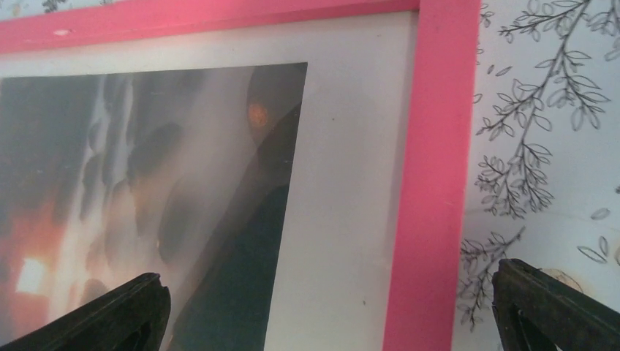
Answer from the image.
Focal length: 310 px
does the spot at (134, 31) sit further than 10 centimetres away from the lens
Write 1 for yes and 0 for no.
1
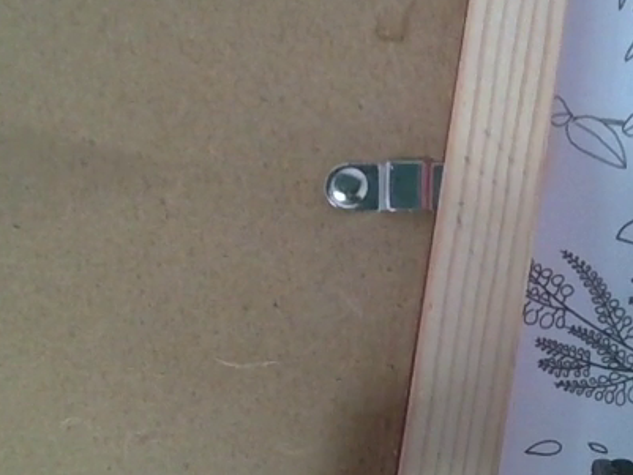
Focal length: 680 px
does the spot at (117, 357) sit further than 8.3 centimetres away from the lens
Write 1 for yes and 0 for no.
1
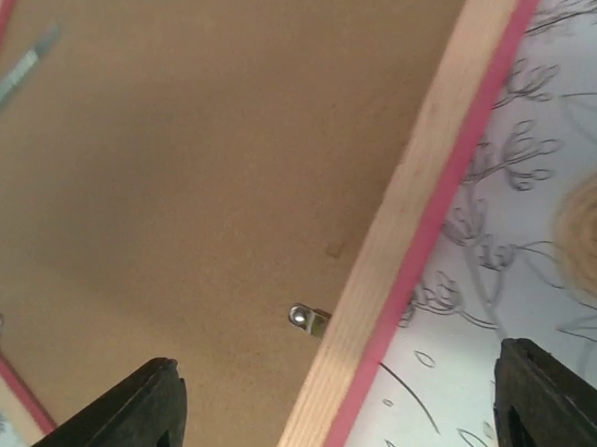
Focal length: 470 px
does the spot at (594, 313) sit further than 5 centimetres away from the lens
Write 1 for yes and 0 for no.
1
